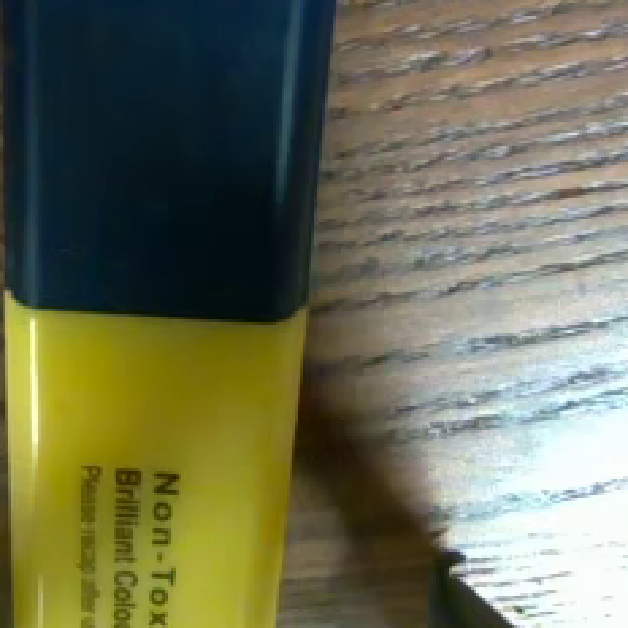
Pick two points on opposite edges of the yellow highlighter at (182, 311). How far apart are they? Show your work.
True span ≈ 2.3 cm
Edge pixels: (6, 311), (304, 311)
Apparent span = 304 - 6 = 298 px
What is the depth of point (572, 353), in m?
0.087
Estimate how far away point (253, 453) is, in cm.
7.3
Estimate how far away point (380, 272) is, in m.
0.086
